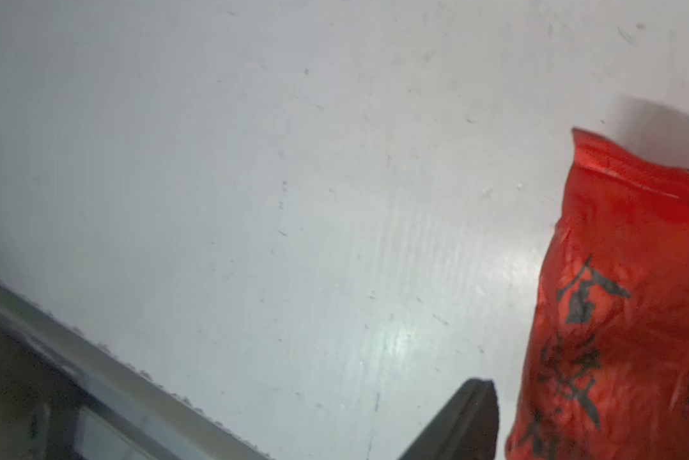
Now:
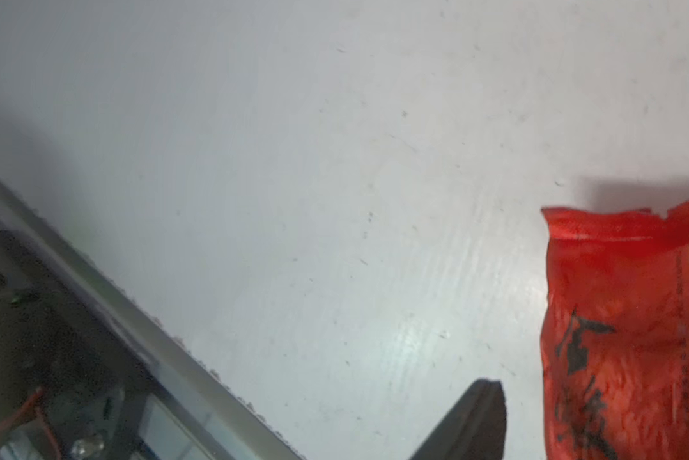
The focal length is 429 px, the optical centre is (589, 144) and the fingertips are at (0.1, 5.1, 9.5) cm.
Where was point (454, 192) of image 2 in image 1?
[366, 146]
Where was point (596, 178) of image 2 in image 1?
[508, 110]
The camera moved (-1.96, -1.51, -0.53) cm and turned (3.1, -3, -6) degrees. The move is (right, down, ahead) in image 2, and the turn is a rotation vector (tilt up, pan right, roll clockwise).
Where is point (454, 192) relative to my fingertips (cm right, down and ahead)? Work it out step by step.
Match in image 1: (366, 146)
Lens distortion: small
Without the rotation = (366, 146) rotated by (-3.1, 3, 6) degrees = (393, 147)
Disparity in x = 393 - 454 = -61 px
Pixels from centre = 393 - 589 = -196 px
Depth = (focal length * move right - pixels from centre * move ahead) / disparity = (429 * (-1.96) - (-196) * (-0.53)) / (-61) = (-840.84 - 103.88) / (-61) = -944.72 / (-61) = 15.5 cm
Right of the camera = (x - centre x) * depth / focal length = (454 - 589) * 15.5 / 429 = -4.9 cm
Down from the camera = (y - centre y) * depth / focal length = (192 - 144) * 15.5 / 429 = 1.7 cm
Offset = (right, down, depth) - fingertips = (-4.9, 1.7, 15.5) - (0.1, 5.1, 9.5) = (-5.0, -3.4, 6.0) cm
Would closing now pinch that exact spot? no
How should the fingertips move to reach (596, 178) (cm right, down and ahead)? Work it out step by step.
Match in image 1: (508, 110)
Lens distortion: small
Without the rotation = (508, 110) rotated by (-3.1, 3, 6) degrees = (534, 126)
Disparity in x = 534 - 596 = -62 px
Pixels from centre = 534 - 589 = -55 px
Depth = (focal length * move right - pixels from centre * move ahead) / disparity = (429 * (-1.96) - (-55) * (-0.53)) / (-62) = (-840.84 - 29.15) / (-62) = -869.99 / (-62) = 14.0 cm
Right of the camera = (x - centre x) * depth / focal length = (596 - 589) * 14.0 / 429 = 0.2 cm
Down from the camera = (y - centre y) * depth / focal length = (178 - 144) * 14.0 / 429 = 1.1 cm
Offset = (right, down, depth) - fingertips = (0.2, 1.1, 14.0) - (0.1, 5.1, 9.5) = (0.1, -4.0, 4.5) cm
Would closing now pinch that exact spot? no
